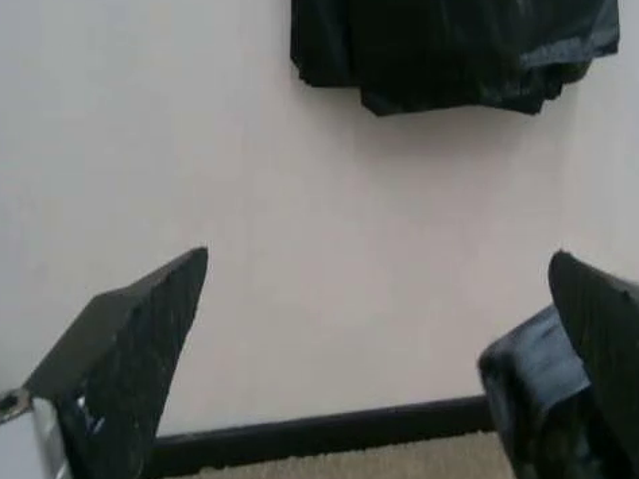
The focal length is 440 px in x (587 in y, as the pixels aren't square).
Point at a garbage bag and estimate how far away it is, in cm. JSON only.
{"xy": [419, 22], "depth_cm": 43.9}
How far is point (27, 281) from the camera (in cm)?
49.5
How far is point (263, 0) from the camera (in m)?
0.452
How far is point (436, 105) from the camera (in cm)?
48.1
